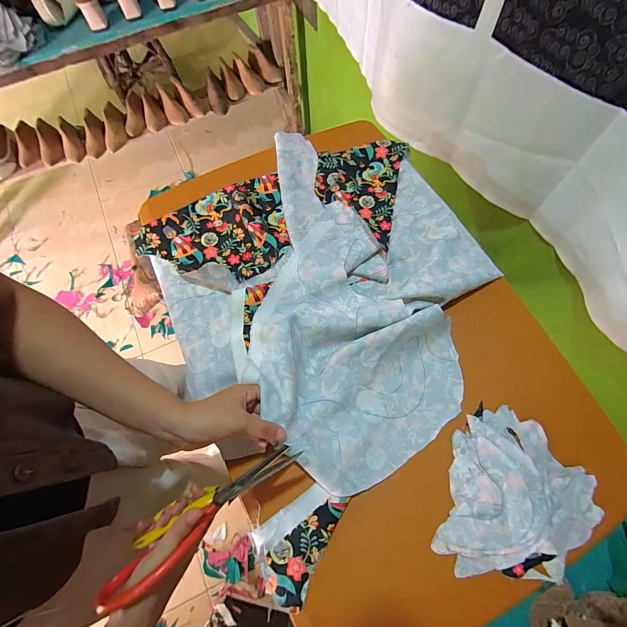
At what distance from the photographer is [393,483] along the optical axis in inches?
18.28

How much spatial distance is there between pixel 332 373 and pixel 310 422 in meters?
0.07

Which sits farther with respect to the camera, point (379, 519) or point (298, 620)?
point (379, 519)

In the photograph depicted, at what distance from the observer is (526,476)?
378 mm

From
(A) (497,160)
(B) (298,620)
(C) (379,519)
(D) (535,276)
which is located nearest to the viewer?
(B) (298,620)

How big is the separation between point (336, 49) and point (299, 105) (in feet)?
1.01

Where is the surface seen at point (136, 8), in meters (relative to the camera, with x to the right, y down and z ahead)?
(-0.502, -0.864, 0.932)

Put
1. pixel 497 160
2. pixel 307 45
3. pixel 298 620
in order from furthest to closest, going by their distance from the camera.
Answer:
pixel 307 45 → pixel 497 160 → pixel 298 620

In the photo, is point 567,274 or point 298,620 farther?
point 567,274

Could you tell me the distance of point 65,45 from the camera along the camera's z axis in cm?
91.1

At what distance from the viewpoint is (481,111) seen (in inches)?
21.79

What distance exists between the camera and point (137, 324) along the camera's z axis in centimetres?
122.8

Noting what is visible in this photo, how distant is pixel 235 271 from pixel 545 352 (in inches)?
18.94

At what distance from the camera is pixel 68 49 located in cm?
91.0

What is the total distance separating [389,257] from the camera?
515 millimetres

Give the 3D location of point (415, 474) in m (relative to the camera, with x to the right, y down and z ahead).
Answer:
(0.151, 0.238, 0.464)

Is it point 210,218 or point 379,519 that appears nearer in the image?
point 379,519

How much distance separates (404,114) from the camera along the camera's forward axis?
2.203 feet

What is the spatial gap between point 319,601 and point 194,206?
586mm

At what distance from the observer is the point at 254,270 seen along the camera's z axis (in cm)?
51.1

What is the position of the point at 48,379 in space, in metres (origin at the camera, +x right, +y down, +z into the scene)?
(-0.244, 0.061, 0.300)

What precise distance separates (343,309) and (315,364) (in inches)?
3.54

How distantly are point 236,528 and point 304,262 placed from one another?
3.021ft
